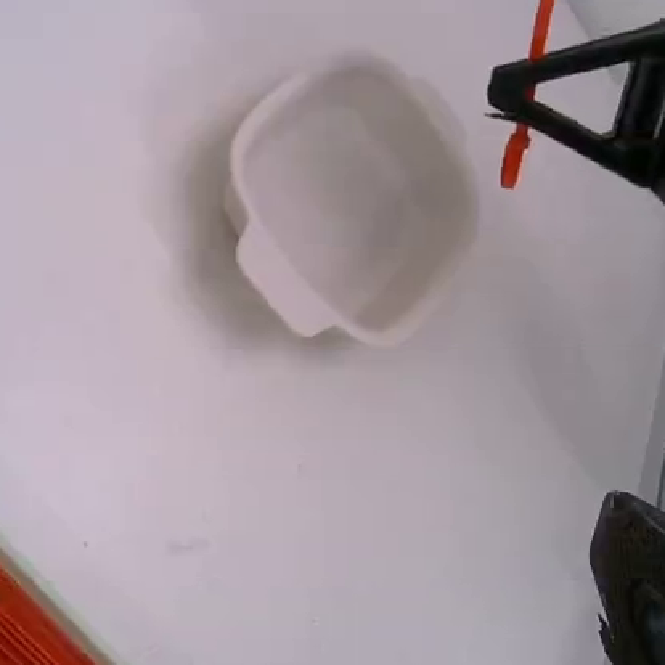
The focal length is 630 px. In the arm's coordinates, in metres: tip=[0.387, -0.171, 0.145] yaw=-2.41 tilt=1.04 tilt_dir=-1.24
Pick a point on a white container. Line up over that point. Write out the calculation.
White container: at (350, 203)
Spot straight below the gripper: (23, 575)
Error right in the picture ~ 0.162 m
Error up in the picture ~ 0.223 m
Picture right, in the arm's axes = (cos(yaw), sin(yaw)) = (cos(-2.41), sin(-2.41)) = (-0.744, -0.668)
Picture up, in the arm's axes = (-sin(yaw), cos(yaw)) = (0.668, -0.744)
Move = error right * picture right + error up * picture up = 0.162 * (-0.744, -0.668) + 0.223 * (0.668, -0.744) = (0.028, -0.274) m
Goal = tip + move = (0.387, -0.171) + (0.028, -0.274) = (0.415, -0.445) m
Length of the move = sqrt(0.028**2 + (-0.274)**2) = 0.275 m
Lined up before moving (within 0.02 m)? 0.275 >= 0.02, so no
